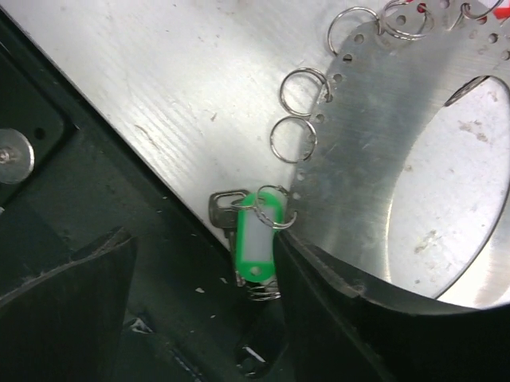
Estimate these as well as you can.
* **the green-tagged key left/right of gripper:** right
